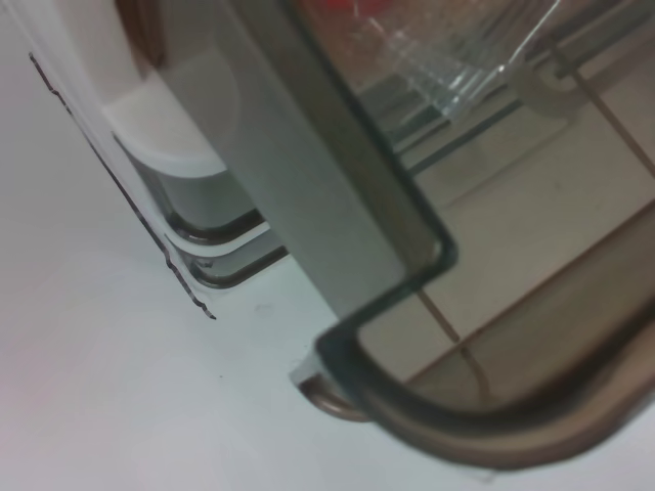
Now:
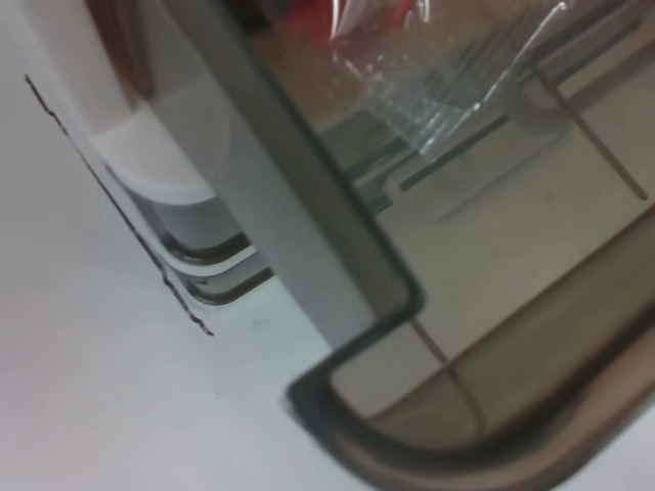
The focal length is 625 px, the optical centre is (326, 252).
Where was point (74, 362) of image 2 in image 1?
[76, 344]
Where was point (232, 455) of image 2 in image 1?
[234, 439]
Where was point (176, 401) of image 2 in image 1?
[178, 384]
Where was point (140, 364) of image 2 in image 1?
[143, 347]
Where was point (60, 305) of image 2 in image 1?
[63, 286]
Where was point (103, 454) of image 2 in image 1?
[105, 436]
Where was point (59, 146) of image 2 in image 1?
[64, 127]
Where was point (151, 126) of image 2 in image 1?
[161, 95]
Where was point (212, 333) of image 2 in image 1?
[214, 318]
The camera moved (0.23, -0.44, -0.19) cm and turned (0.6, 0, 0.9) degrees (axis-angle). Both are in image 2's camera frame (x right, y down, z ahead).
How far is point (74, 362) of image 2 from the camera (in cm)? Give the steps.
In image 1: (76, 344)
Lens distortion: small
Corrected for the turn = (76, 344) rotated by (-0.6, 0, -0.9) degrees = (77, 355)
Disparity in y = 355 − 362 = -7 px, too small to triangulate
Estimated depth ≈ 33.4 cm
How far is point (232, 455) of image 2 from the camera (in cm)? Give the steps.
In image 1: (234, 439)
Lens distortion: small
Corrected for the turn = (234, 439) rotated by (-0.6, 0, -0.9) degrees = (237, 448)
Disparity in y = 448 − 455 = -7 px, too small to triangulate
Estimated depth ≈ 32.7 cm
